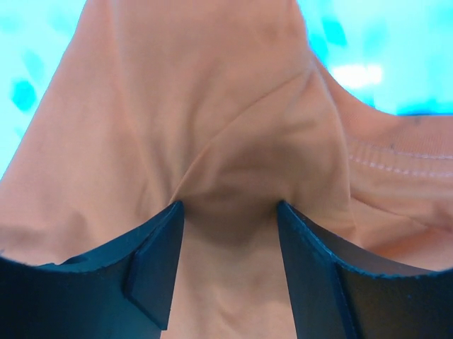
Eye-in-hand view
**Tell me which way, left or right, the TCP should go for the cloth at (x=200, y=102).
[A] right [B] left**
[B]

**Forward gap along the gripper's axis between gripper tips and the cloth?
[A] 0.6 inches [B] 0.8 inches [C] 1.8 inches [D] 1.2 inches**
[D]

